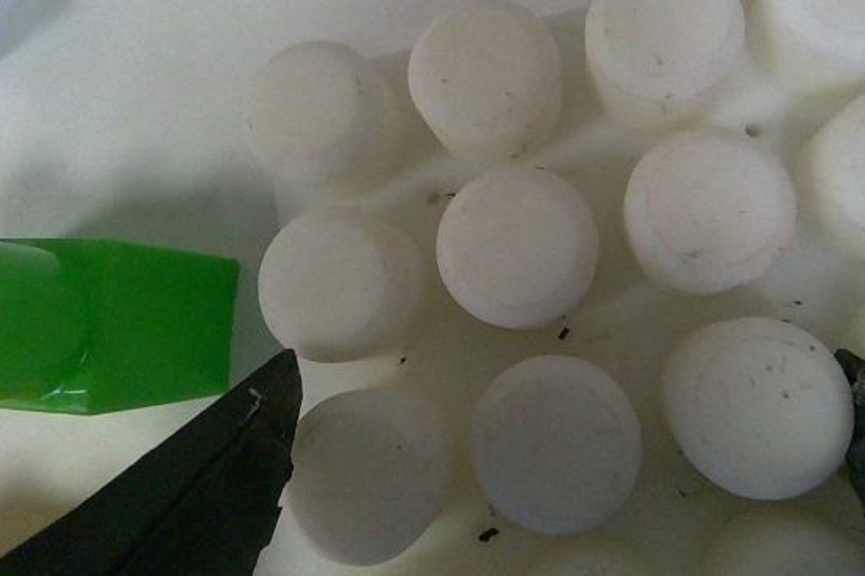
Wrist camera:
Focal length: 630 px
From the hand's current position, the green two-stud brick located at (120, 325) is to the left.
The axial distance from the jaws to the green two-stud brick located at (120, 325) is 0.4 inches.
